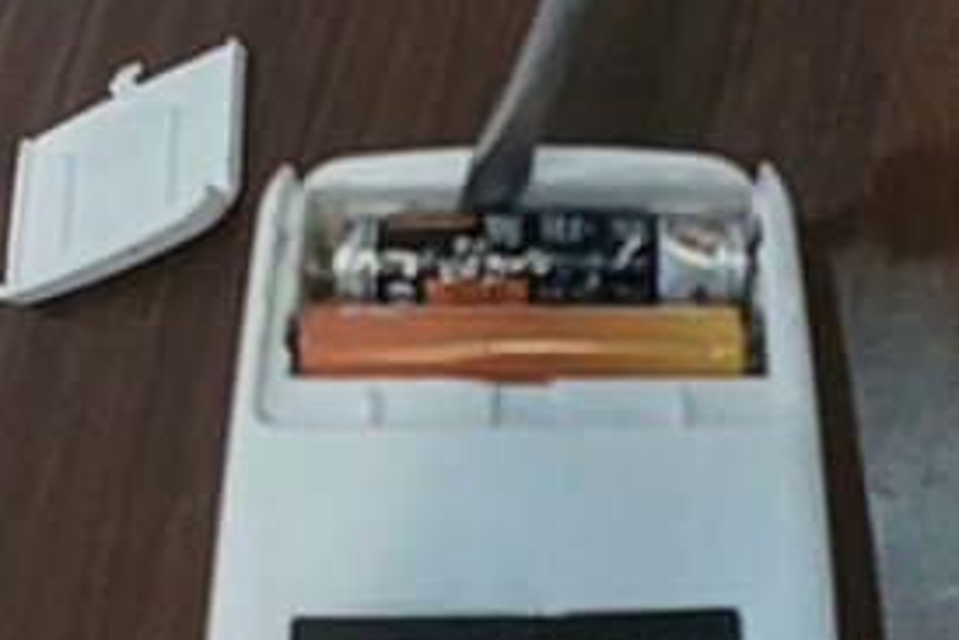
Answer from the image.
Report the longest visible dimension of the dark battery at 579,257.
A) 0.03m
B) 0.11m
C) 0.04m
D) 0.07m
C
From the camera, how far is the orange battery at 516,340?
A) 0.11m
B) 0.21m
A
